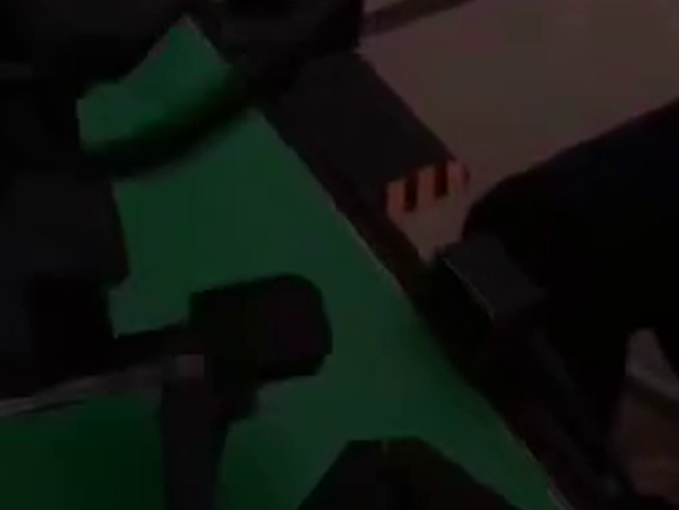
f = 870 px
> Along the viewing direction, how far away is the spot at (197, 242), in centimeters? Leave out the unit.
43.0
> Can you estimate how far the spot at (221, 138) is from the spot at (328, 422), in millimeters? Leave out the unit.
179
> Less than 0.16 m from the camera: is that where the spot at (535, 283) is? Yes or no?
No.
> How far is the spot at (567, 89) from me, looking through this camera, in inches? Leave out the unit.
68.7
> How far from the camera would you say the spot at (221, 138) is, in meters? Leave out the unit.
0.473
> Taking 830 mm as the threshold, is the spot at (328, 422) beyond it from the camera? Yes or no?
No.
